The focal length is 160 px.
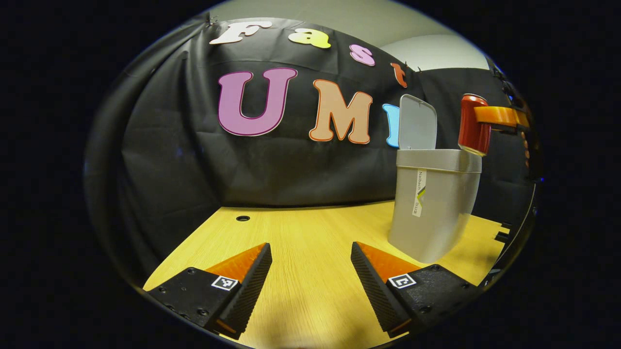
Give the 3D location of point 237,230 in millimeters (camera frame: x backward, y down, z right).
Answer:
(-430, 177, -227)

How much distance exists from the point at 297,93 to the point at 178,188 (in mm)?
639

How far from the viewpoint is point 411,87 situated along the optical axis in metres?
0.73

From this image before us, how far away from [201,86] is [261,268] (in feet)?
2.39

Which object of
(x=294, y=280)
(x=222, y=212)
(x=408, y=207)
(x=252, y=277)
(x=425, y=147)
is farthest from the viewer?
(x=222, y=212)

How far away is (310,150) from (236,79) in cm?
46.4

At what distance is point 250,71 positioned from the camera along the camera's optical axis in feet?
1.47

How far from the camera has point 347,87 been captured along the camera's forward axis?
0.59 meters

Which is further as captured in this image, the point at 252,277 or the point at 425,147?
the point at 425,147

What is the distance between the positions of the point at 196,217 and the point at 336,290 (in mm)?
609

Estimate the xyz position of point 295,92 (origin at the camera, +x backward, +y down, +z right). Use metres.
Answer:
(-0.521, -0.397, -0.055)

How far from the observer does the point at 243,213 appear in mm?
582

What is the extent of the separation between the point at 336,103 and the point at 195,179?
2.240ft

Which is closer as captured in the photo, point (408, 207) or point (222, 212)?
point (408, 207)

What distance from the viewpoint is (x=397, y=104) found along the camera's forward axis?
68.5cm

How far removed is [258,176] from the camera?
22.19 inches

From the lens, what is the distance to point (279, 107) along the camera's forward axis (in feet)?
1.69

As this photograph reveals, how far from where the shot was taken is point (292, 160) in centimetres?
57.8

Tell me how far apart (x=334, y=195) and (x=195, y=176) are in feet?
1.94

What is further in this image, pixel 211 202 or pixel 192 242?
pixel 211 202

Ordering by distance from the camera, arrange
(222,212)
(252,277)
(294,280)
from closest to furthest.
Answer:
(252,277) → (294,280) → (222,212)

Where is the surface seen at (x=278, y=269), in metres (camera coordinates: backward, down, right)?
(-0.265, 0.206, -0.064)

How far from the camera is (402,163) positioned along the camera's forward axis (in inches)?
12.27
